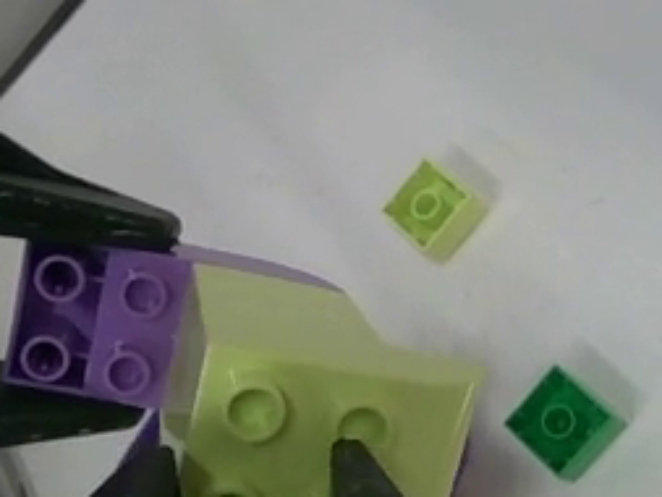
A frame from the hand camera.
(1) If a robot told to pick up whichever of the green brick at (561, 422) or the lime-green studded brick at (433, 207) is on the left grabbed the wrong one, which did it grab?
Solution: the green brick
(2) Taking horizontal pixel position as a number rising toward the right, does the lime-green studded brick at (433, 207) score lower than the green brick at (561, 422)?
Solution: yes
